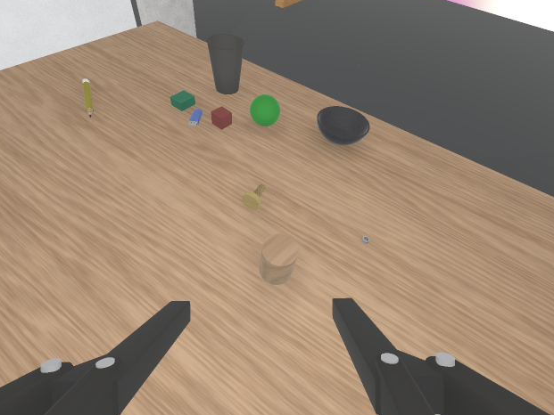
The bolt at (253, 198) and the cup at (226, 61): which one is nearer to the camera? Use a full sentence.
Comparing the bolt at (253, 198) and the cup at (226, 61), the smaller distance from the camera belongs to the bolt.

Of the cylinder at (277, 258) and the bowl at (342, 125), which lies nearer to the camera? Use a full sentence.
Of the two, the cylinder at (277, 258) and the bowl at (342, 125), the one nearest the camera is the cylinder.

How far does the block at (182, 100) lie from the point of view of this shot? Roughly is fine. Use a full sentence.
Measured from the camera, the block at (182, 100) is 543 mm away.

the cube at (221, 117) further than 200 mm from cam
yes

